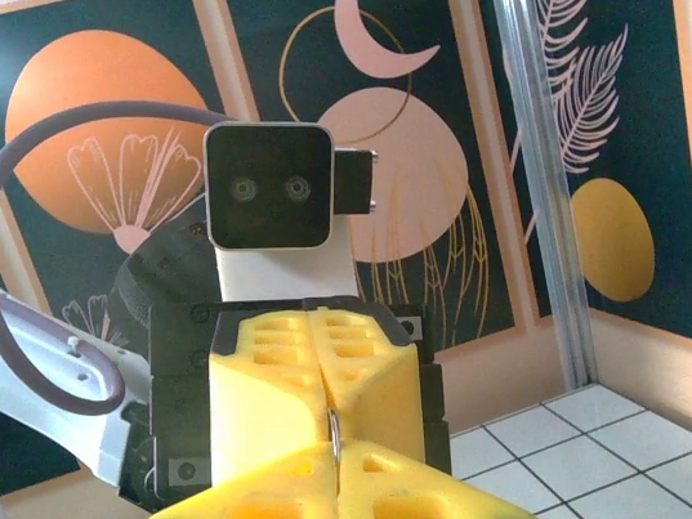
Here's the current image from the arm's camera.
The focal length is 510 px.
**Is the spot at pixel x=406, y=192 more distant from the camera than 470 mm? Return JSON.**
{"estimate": true}

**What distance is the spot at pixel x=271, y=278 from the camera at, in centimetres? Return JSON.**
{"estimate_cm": 18.5}

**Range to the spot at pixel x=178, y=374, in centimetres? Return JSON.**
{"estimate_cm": 16.3}

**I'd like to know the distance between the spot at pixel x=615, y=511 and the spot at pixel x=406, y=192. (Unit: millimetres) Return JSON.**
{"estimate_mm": 480}

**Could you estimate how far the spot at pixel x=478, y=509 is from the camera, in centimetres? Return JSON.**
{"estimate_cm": 6.5}

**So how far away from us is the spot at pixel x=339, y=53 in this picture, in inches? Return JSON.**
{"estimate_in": 28.6}

